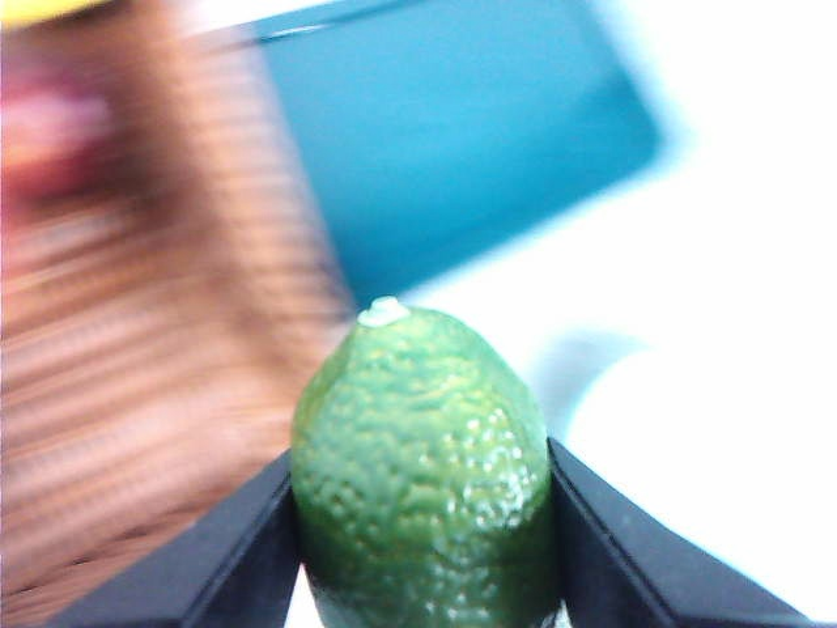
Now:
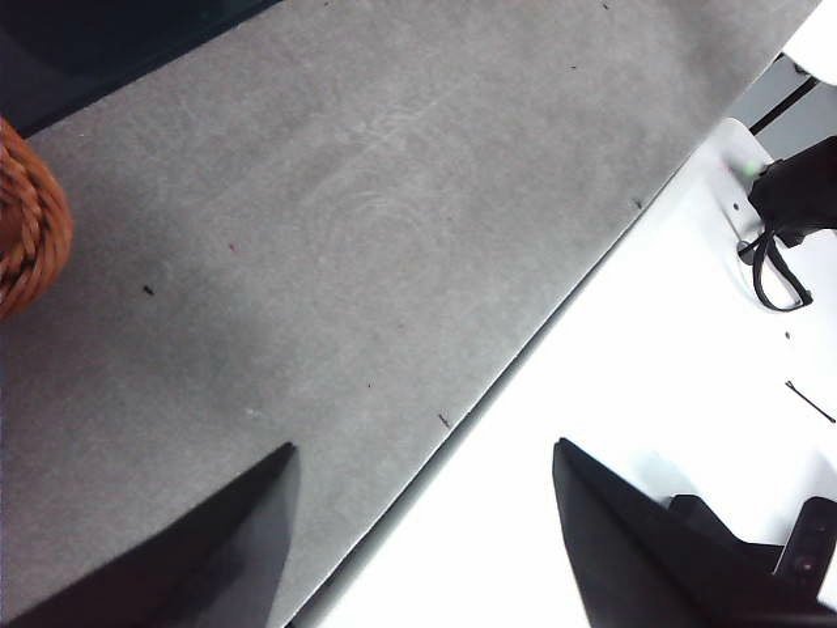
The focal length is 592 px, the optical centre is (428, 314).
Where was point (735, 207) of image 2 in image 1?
out of view
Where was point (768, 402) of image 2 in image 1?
out of view
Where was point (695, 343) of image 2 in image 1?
out of view
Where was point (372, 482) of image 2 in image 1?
out of view
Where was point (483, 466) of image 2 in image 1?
out of view
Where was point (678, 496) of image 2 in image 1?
out of view
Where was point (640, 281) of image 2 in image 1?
out of view
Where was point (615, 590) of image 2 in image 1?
on the gripper
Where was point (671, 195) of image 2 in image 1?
out of view
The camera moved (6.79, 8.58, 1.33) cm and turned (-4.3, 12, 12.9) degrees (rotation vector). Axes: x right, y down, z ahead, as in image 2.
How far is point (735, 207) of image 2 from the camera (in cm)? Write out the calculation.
Same point in image 1: out of view, so can't triangulate
Estimated depth ≈ 46.5 cm
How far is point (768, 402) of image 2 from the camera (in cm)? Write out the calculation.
Same point in image 1: out of view, so can't triangulate
Estimated depth ≈ 42.8 cm
